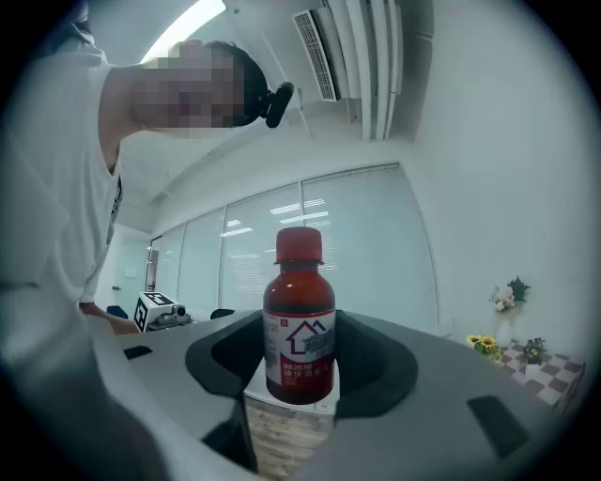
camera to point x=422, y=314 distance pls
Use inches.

32.5 in

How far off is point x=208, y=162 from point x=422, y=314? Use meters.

3.623 m

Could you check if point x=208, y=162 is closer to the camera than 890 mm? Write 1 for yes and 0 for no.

0

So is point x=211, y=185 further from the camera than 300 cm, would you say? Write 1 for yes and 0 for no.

0

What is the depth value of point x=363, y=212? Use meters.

1.165 m

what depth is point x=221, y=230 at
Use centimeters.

166.0 cm

